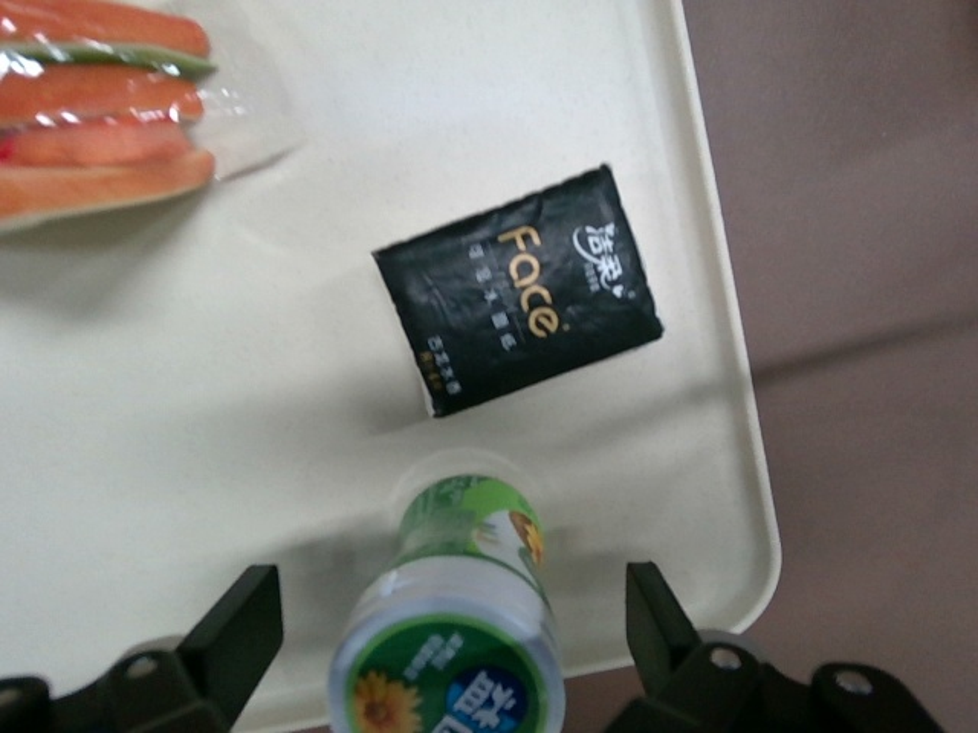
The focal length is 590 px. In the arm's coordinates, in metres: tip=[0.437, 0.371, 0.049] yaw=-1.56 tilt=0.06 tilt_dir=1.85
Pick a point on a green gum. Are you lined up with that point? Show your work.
Green gum: pixel (460, 610)
Where the gripper would land: (458, 569)
Error right in the picture ~ 0.004 m
Error up in the picture ~ 0.006 m (as if seen from straight overhead; perspective puts the point's pixel below the landing spot)
Picture right, in the arm's axes = (cos(yaw), sin(yaw)) = (cos(-1.56), sin(-1.56)) = (0.011, -1.000)
Picture up, in the arm's axes = (-sin(yaw), cos(yaw)) = (1.000, 0.011)
Move = error right * picture right + error up * picture up = 0.004 * (0.011, -1.000) + 0.006 * (1.000, 0.011) = (0.006, -0.004) m
Goal = tip + move = (0.437, 0.371) + (0.006, -0.004) = (0.443, 0.367) m
Length of the move = sqrt(0.006**2 + (-0.004)**2) = 0.007 m
Lined up (within 0.02 m)? 0.007 < 0.02, so yes
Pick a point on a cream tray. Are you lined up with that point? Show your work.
Cream tray: pixel (229, 397)
Where the gripper would land: (458, 569)
Error right in the picture ~ -0.086 m
Error up in the picture ~ 0.037 m
Picture right, in the arm's axes = (cos(yaw), sin(yaw)) = (cos(-1.56), sin(-1.56)) = (0.011, -1.000)
Picture up, in the arm's axes = (-sin(yaw), cos(yaw)) = (1.000, 0.011)
Move = error right * picture right + error up * picture up = -0.086 * (0.011, -1.000) + 0.037 * (1.000, 0.011) = (0.036, 0.086) m
Goal = tip + move = (0.437, 0.371) + (0.036, 0.086) = (0.473, 0.457) m
Length of the move = sqrt(0.036**2 + 0.086**2) = 0.093 m
Lined up (within 0.02 m)? 0.093 >= 0.02, so no
